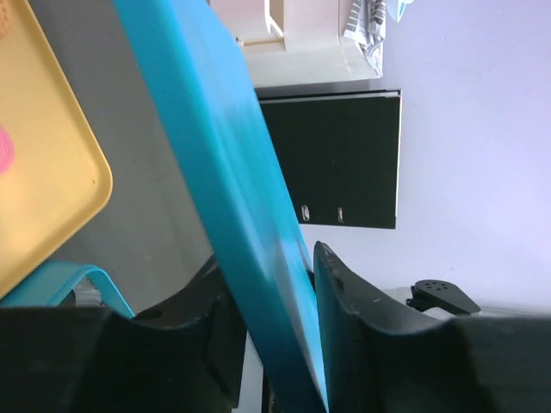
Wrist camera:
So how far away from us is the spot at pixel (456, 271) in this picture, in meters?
0.799
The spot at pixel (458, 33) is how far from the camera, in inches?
24.1
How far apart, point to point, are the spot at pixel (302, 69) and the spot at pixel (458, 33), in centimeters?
31.0
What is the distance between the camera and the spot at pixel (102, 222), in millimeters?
370
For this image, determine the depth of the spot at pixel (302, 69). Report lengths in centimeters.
55.5
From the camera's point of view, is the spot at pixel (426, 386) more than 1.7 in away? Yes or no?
no
